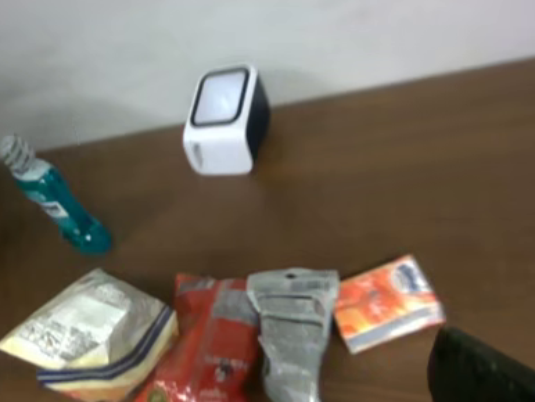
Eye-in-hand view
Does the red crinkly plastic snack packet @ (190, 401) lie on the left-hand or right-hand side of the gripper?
For the red crinkly plastic snack packet @ (190, 401), it's left.
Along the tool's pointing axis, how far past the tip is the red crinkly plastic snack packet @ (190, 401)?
Looks like 162 mm.
